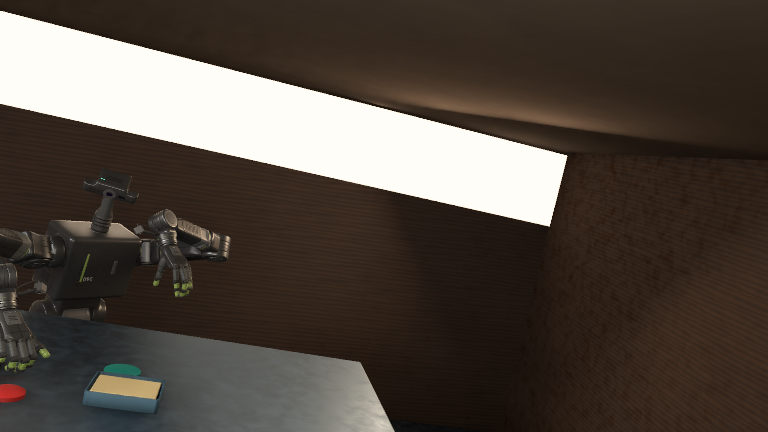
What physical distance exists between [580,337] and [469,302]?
31.80 inches

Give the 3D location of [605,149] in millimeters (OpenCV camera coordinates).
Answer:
(1207, -362, 3356)

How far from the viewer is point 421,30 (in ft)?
5.377

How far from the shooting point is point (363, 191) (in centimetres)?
380.0

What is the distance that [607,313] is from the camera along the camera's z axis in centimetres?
325.7

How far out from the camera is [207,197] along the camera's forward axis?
11.833 ft

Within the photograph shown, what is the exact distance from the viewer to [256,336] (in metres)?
3.766

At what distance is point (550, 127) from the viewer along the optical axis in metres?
2.977

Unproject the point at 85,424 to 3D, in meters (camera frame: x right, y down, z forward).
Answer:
(-0.699, 0.488, 1.442)

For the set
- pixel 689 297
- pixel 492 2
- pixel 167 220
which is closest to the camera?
pixel 492 2

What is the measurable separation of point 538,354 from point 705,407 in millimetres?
1382

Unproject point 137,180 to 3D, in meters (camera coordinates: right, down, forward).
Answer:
(-1.407, -0.203, 3.514)

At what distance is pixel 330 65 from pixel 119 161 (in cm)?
156.9

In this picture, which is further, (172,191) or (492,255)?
(492,255)

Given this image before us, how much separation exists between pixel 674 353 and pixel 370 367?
186.9 cm

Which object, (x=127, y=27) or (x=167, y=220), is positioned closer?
(x=167, y=220)

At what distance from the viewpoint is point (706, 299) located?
2.619 meters

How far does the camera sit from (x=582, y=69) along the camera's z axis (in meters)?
1.660

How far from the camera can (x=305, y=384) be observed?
2.009 metres

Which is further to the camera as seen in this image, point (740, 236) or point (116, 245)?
point (740, 236)

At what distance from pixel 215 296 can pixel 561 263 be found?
211.6 centimetres

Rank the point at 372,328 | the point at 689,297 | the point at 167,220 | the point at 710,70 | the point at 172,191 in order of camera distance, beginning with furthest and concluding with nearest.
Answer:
the point at 372,328 → the point at 172,191 → the point at 689,297 → the point at 167,220 → the point at 710,70

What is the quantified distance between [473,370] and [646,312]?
1.434 m
